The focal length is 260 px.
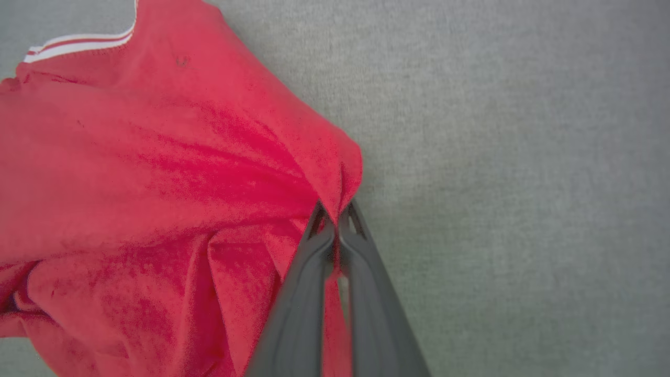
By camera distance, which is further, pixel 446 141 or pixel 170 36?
pixel 170 36

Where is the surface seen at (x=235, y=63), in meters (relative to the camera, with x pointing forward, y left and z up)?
(0.133, 0.051, 0.064)

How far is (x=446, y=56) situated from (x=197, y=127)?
155mm

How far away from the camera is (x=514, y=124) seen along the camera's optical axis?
13.8 centimetres

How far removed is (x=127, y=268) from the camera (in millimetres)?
139

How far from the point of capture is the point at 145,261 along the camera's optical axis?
0.144 meters

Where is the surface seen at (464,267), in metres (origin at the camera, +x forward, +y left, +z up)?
(0.129, -0.066, -0.042)

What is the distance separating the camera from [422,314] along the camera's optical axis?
0.129 m

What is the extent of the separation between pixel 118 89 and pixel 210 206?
0.117 metres

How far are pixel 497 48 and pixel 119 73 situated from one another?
0.259m

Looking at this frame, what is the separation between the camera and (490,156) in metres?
0.136

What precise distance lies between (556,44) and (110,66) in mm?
305

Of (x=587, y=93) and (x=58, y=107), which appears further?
(x=58, y=107)

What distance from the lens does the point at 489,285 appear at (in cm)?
12.6

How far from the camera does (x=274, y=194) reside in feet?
0.462

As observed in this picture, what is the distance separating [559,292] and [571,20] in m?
0.160

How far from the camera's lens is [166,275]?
14.0 cm

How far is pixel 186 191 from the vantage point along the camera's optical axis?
14.9 centimetres

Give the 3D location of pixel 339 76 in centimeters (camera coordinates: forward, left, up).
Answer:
(15.7, -0.4, 6.7)

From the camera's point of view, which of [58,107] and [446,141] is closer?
[446,141]

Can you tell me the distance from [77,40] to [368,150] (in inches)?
10.40
